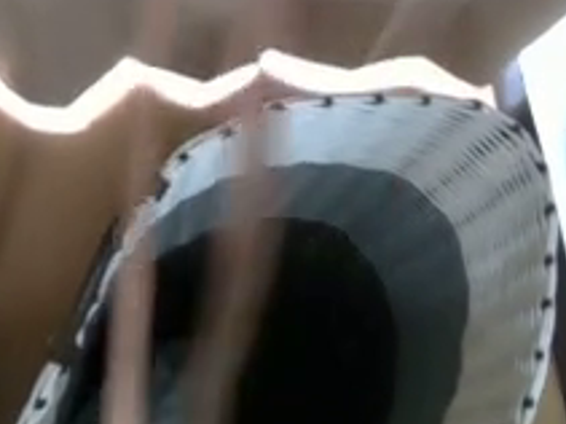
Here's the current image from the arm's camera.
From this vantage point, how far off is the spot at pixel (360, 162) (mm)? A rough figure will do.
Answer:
823 millimeters
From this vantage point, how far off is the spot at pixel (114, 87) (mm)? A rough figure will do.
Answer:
1060 millimeters
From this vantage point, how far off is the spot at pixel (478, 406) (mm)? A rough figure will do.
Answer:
708 millimeters
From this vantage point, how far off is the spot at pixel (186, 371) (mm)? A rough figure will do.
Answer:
831 millimeters
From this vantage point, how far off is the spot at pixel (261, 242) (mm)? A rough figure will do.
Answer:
908 millimeters
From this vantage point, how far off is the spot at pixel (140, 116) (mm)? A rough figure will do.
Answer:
1059 millimeters
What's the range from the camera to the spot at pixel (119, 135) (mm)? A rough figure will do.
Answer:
1050 millimeters
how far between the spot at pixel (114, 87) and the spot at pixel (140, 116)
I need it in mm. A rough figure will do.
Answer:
50 millimeters
